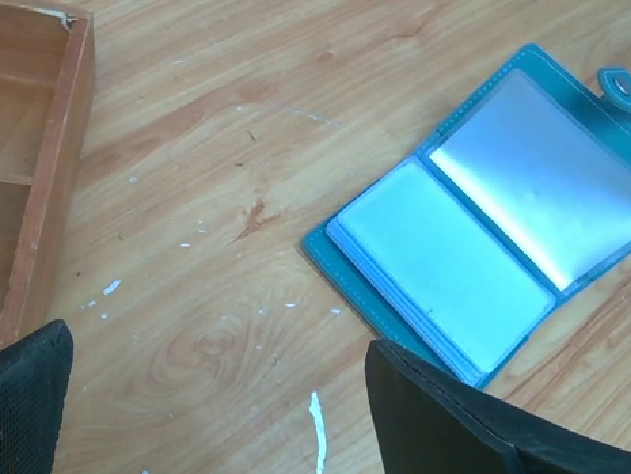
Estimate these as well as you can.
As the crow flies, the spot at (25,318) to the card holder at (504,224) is 0.22 metres.
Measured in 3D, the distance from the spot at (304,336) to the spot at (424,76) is 0.17 metres.
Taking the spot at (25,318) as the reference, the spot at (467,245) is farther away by 0.10 metres.
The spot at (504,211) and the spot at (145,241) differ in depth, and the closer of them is the spot at (145,241).
